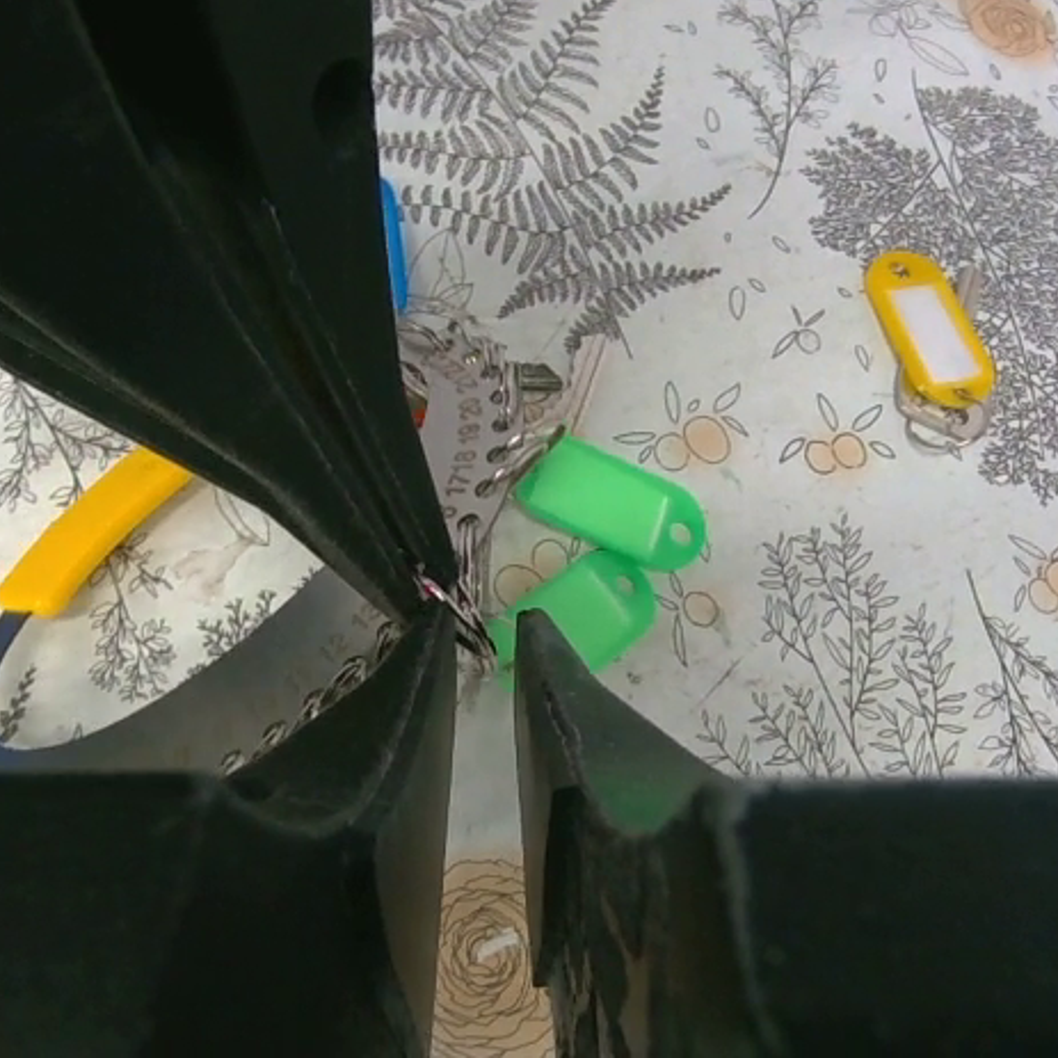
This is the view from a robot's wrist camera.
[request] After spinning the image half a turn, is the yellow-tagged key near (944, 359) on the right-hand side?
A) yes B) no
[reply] B
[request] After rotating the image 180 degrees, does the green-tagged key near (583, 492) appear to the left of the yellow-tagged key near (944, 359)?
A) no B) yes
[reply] A
